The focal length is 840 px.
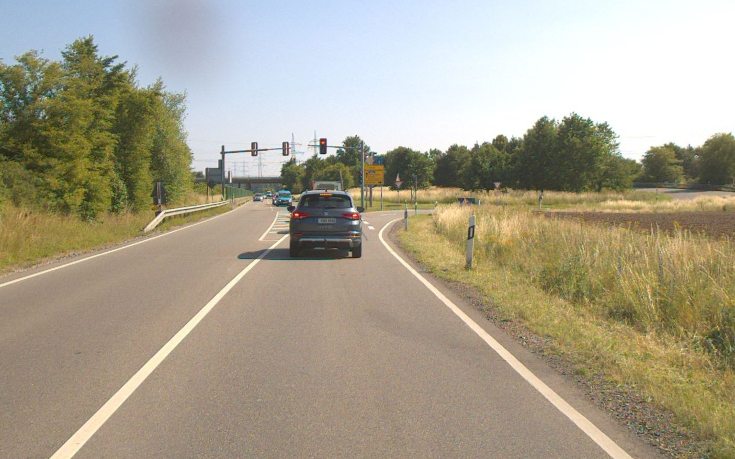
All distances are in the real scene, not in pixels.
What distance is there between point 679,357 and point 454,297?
464 cm

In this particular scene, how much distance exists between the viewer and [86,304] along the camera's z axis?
11496mm

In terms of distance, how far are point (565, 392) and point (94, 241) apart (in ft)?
70.1

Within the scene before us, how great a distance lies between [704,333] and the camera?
32.1 feet

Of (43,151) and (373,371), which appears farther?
(43,151)

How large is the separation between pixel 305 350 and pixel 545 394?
2.54 meters

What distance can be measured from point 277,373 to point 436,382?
4.40 ft

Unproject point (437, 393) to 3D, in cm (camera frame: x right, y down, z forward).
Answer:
(54, 122, 668)

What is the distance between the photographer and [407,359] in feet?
25.9

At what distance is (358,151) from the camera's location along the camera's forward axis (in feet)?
249

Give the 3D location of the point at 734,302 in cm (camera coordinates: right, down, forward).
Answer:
(402, 76, 948)

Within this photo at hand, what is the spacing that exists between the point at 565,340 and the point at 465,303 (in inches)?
121

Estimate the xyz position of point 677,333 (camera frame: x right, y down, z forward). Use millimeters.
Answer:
(3565, 1135, 9916)

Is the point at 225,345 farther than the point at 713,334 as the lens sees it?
No

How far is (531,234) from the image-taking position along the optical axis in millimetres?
24486

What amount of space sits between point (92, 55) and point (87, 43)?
592 millimetres

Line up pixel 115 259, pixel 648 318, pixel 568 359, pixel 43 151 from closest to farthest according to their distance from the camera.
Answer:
1. pixel 568 359
2. pixel 648 318
3. pixel 115 259
4. pixel 43 151

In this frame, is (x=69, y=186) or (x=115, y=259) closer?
(x=115, y=259)

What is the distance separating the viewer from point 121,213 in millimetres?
40245

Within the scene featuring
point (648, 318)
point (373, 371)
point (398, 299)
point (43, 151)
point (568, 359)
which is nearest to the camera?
point (373, 371)

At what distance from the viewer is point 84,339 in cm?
880

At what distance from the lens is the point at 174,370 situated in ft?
24.0

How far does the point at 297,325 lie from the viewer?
9811 mm
